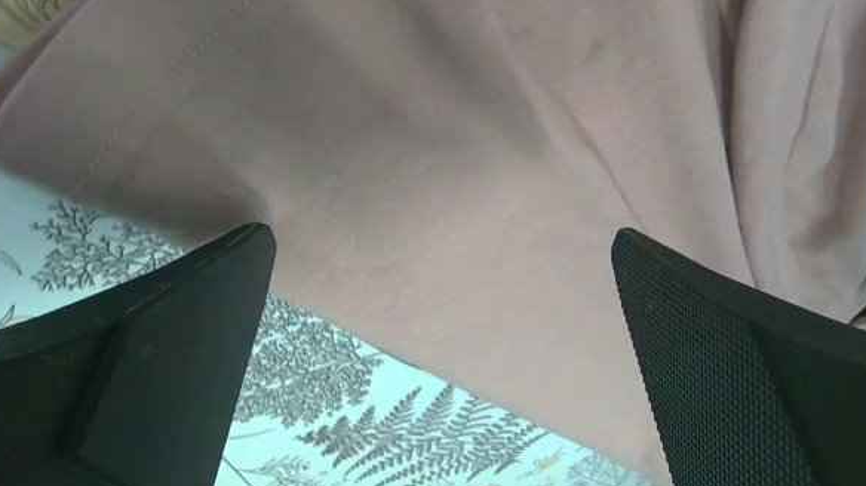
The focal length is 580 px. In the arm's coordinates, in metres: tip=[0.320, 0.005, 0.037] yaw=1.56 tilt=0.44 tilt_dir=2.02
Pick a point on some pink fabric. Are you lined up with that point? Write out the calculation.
Pink fabric: pixel (447, 43)
Where the gripper would land: (408, 184)
Gap right in the image ≈ 0.012 m
Gap up in the image ≈ 0.042 m
Image right, in the arm's axes = (cos(yaw), sin(yaw)) = (cos(1.56), sin(1.56)) = (0.011, 1.000)
Image up, in the arm's axes = (-sin(yaw), cos(yaw)) = (-1.000, 0.011)
Move = gap right × image right + gap up × image up = 0.012 × (0.011, 1.000) + 0.042 × (-1.000, 0.011) = (-0.042, 0.012) m
New position = tip + move = (0.320, 0.005) + (-0.042, 0.012) = (0.278, 0.017) m
Distance to move = √((-0.042)² + 0.012²) = 0.044 m
Lined up (within 0.02 m)? 0.044 ≥ 0.02, so no
